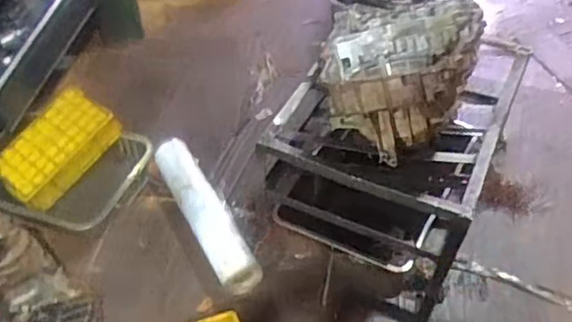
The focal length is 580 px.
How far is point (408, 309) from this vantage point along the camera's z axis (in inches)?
55.36

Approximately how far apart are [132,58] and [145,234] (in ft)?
2.843

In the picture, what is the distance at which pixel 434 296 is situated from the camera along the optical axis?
1.422 metres

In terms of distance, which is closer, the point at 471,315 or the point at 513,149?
the point at 471,315

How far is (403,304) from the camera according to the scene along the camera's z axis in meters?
1.416

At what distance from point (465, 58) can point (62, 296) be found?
1060mm

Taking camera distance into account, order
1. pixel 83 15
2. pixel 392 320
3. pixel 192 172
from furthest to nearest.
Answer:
pixel 83 15 > pixel 192 172 > pixel 392 320

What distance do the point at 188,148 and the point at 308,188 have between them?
0.400 metres

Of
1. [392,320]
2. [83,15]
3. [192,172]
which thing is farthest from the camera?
[83,15]

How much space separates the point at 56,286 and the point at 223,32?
108.2cm

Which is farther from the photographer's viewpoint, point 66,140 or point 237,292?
point 66,140

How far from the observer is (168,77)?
2.001 m

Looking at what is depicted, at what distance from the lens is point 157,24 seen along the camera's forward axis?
7.663 feet

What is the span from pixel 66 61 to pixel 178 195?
811 mm

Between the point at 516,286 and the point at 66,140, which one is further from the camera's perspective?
the point at 66,140

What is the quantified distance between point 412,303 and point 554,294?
343mm

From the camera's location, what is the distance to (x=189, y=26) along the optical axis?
2.047 metres

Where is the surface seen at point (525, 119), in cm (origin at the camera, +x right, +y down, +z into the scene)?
(71.4, -12.2, 175.7)

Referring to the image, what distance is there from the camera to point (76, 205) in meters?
1.733

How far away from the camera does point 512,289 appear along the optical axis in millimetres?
1428

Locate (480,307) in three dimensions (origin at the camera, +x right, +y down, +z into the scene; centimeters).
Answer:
(46.7, 35.2, 140.5)

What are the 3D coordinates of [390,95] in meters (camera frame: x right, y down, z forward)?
(0.187, -0.118, 1.054)

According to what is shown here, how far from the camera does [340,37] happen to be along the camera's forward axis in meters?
1.427
